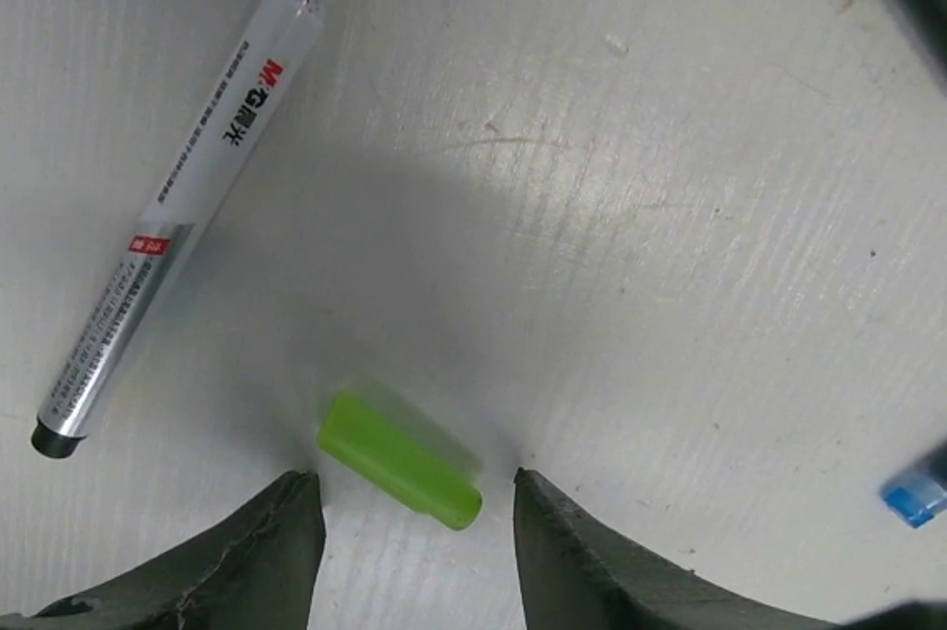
How far off is the black cap at (52, 444) from whoever took this picture? Measure in meters. Leave out the unit. 0.132
Grasp planning: width of the light green pen cap at (355, 432)? Measure in meters. Leave out the unit. 0.012
Need depth of the light green pen cap at (355, 432) from the camera. Measure in meters. Leave out the unit. 0.140
Distance of the black cap at (52, 444) relative to the light green pen cap at (355, 432)? Measure in meters. Leave out the unit. 0.062
What length does the light green pen cap at (355, 432) have? Measure in meters. Leave out the unit. 0.041
